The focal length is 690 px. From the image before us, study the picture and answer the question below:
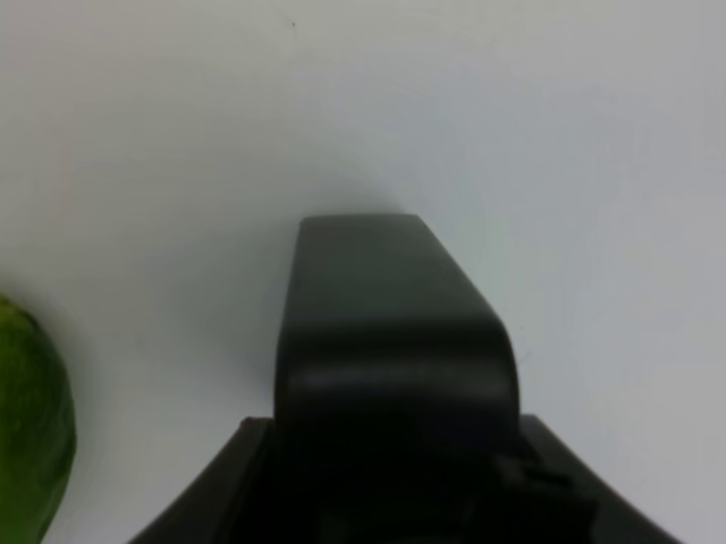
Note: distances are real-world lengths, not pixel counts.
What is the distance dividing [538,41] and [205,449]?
150mm

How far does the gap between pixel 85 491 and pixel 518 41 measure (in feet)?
0.59

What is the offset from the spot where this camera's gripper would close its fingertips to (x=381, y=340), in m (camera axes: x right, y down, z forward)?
(-0.002, -0.021, -0.024)

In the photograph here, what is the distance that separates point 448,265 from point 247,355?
0.09 metres

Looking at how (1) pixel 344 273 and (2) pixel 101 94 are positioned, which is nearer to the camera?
(1) pixel 344 273

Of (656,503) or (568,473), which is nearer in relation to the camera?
(568,473)

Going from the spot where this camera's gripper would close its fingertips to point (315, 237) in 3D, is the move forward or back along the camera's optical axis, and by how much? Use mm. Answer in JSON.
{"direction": "forward", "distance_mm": 41}

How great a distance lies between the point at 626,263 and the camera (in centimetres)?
20.8

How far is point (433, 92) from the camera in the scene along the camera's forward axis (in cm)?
18.0

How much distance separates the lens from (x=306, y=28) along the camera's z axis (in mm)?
169

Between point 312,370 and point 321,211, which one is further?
point 321,211

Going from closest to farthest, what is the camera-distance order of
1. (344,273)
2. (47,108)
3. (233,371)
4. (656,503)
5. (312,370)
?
(312,370) → (344,273) → (47,108) → (233,371) → (656,503)

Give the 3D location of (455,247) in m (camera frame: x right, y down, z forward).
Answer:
(0.025, -0.008, 0.197)

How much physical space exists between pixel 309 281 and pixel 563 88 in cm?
9.9

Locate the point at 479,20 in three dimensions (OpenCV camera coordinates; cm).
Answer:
(2.8, -6.5, 17.5)

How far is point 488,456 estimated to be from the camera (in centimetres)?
9.7

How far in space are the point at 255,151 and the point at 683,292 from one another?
0.14 meters

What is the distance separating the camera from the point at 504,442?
9.7cm

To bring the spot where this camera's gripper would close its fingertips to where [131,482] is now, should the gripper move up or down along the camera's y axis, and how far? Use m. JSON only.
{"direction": "down", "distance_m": 0.032}

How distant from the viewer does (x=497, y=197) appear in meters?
0.19

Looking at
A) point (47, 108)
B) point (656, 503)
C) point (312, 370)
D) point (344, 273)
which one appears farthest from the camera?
point (656, 503)

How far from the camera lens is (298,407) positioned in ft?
0.31

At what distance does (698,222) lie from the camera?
8.13 inches

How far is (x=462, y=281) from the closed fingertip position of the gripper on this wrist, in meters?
0.03

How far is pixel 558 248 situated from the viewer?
7.99 inches

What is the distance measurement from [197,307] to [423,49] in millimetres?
92

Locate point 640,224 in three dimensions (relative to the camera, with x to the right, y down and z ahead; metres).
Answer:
(0.080, -0.015, 0.204)
